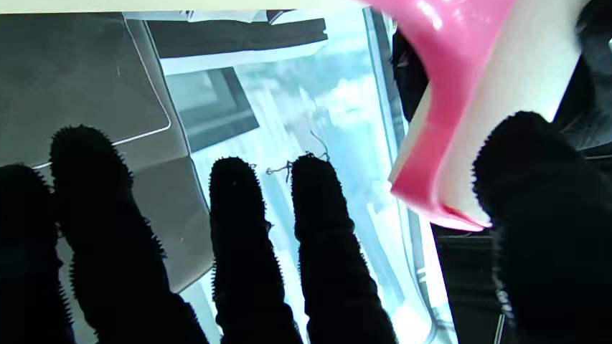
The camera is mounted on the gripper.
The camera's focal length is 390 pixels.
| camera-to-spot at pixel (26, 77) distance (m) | 0.421 |
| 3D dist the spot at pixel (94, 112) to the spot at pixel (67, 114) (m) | 0.033 |
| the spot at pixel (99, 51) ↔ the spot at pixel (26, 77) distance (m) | 0.100 |
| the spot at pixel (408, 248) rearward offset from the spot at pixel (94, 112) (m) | 0.668 |
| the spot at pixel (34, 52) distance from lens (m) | 0.431 |
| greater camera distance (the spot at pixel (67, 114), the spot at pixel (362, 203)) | spot at pixel (362, 203) |
